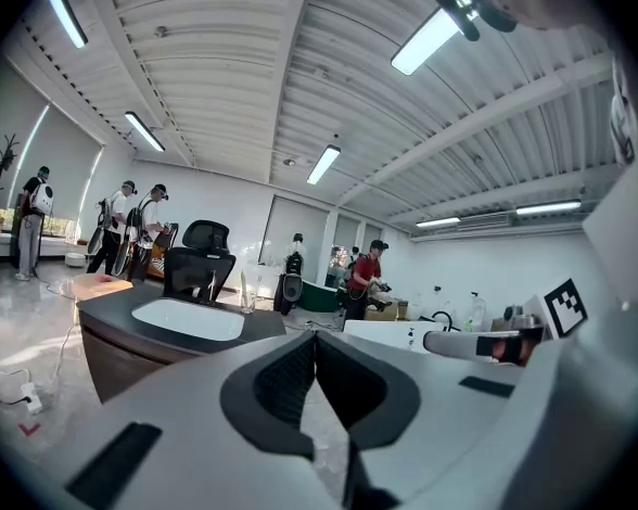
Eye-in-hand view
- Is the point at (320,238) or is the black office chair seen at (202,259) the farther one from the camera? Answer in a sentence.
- The more distant is the point at (320,238).
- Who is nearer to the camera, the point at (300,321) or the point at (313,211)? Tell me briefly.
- The point at (300,321), by the look of it.
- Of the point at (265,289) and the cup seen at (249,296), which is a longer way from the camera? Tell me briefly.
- Probably the point at (265,289).
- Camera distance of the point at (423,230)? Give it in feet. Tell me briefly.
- About 15.4 feet.
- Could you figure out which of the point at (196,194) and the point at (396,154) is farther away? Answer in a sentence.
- It's the point at (196,194).
